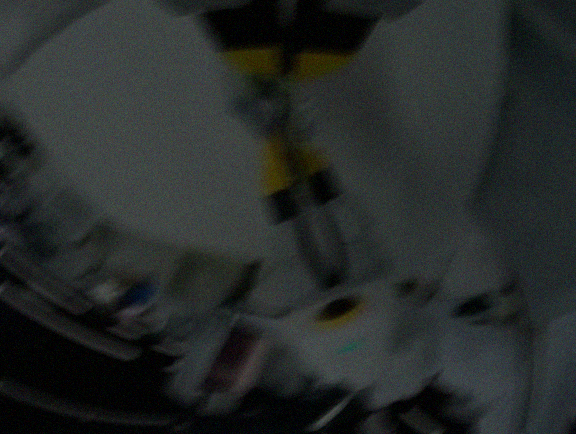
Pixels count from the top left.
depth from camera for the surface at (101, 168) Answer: 19.8 inches
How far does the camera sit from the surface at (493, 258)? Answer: 23.4 inches
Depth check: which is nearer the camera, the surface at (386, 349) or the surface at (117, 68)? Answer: the surface at (386, 349)
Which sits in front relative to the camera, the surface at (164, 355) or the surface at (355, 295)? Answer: the surface at (355, 295)
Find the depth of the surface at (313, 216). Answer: 15.6 inches
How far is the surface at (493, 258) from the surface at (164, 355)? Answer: 192.7 inches
